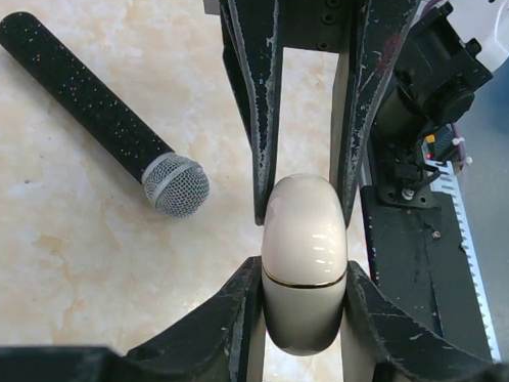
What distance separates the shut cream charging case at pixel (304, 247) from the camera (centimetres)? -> 11
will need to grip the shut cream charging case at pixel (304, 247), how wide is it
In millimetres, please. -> 22
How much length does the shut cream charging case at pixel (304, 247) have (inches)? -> 2
